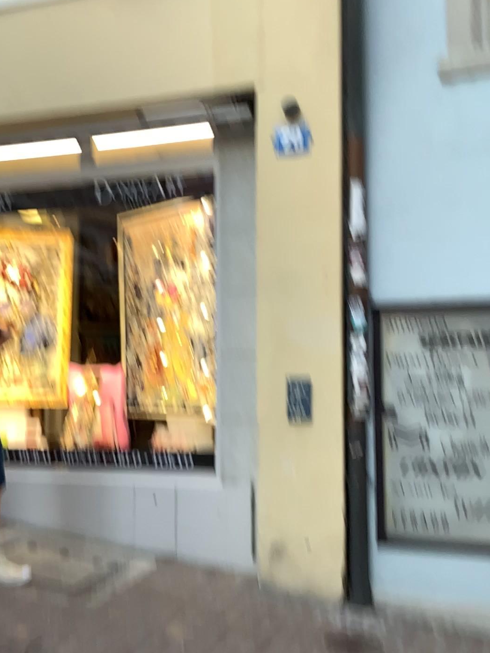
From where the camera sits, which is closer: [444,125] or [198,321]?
[444,125]

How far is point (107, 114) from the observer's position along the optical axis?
15.6 feet

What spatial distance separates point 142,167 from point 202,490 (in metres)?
2.11

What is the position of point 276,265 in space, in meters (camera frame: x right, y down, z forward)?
(0.18, -0.36, 4.37)

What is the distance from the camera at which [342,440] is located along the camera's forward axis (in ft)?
13.8

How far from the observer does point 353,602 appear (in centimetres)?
415

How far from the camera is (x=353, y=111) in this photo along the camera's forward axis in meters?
4.32

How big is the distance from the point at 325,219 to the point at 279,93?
32.4 inches

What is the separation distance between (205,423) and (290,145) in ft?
5.90

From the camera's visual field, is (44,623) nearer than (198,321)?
Yes

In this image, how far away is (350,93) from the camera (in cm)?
431

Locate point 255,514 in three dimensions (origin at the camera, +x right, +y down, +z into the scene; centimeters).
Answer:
(6, 110, 438)

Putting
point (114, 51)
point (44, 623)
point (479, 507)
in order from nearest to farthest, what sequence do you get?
point (44, 623)
point (479, 507)
point (114, 51)

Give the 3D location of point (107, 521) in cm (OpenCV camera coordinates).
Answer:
(-89, 127, 484)

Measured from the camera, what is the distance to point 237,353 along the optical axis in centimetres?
464

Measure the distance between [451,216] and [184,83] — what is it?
1.83 m

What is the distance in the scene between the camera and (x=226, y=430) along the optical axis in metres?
4.66

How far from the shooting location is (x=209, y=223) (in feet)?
15.7

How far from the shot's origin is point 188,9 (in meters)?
4.65

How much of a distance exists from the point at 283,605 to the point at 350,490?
76 centimetres

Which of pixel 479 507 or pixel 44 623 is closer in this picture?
pixel 44 623

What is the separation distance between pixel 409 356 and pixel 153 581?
2.00 meters

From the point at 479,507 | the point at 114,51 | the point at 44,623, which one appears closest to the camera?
the point at 44,623
